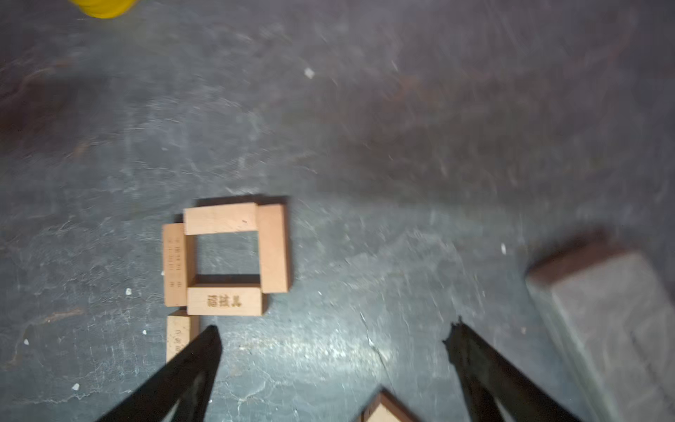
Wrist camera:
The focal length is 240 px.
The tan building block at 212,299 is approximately 2.6 cm in width.
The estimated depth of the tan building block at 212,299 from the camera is 22.3 cm.
